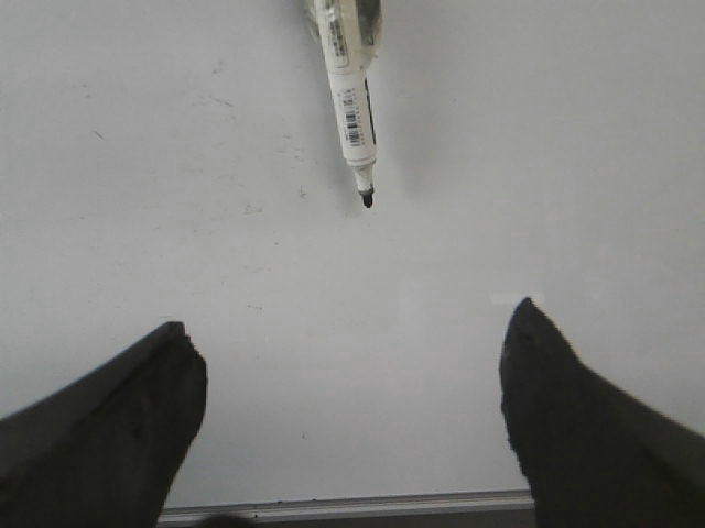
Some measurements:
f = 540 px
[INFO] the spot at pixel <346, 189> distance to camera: 0.256 m.
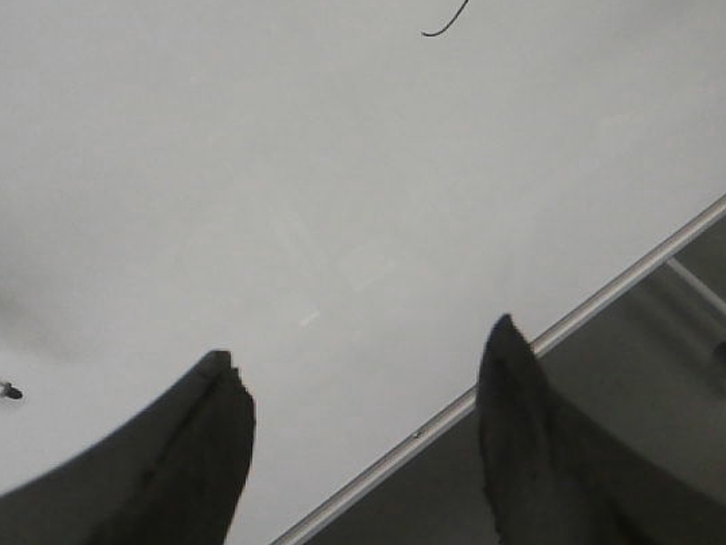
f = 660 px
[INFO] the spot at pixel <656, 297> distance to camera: 1.272 m.
